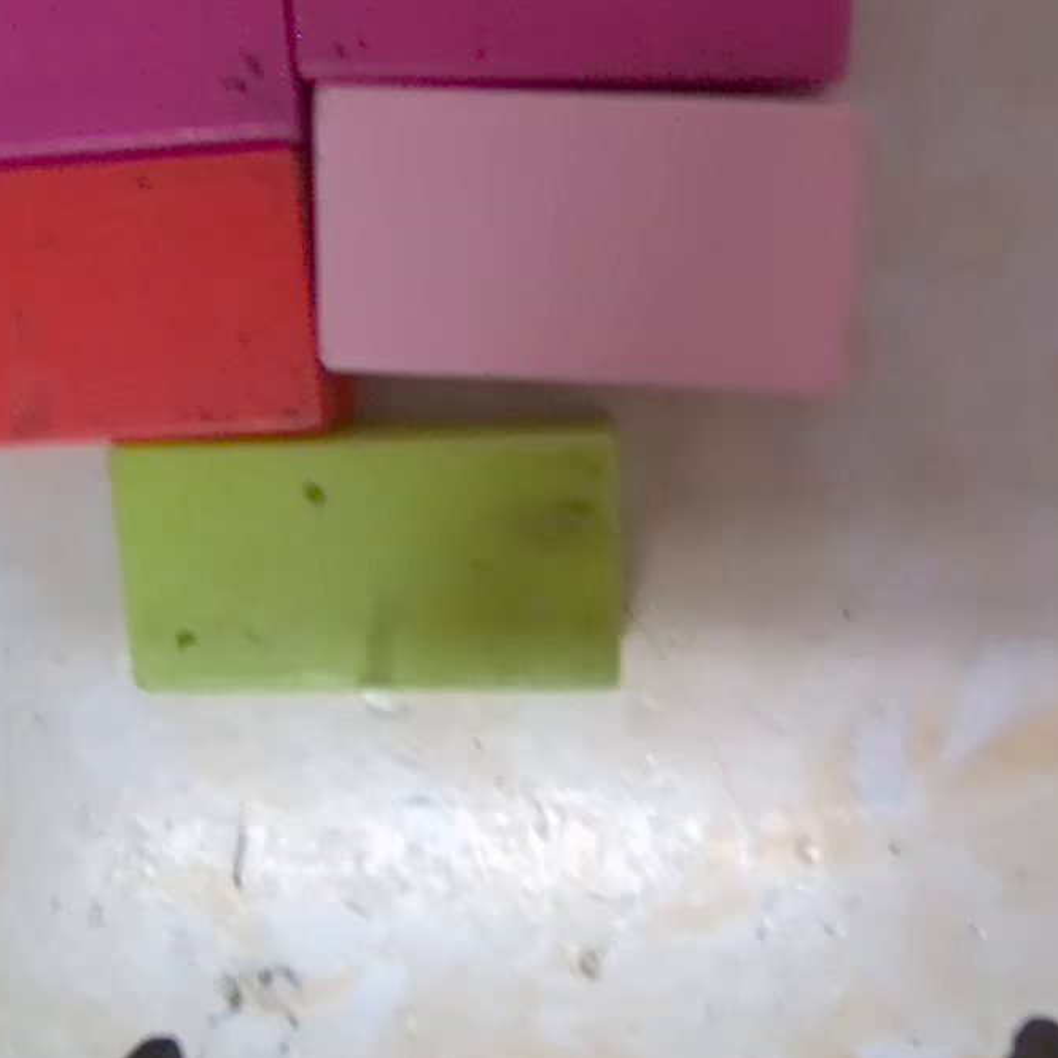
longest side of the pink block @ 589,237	62 mm
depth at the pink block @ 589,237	123 mm
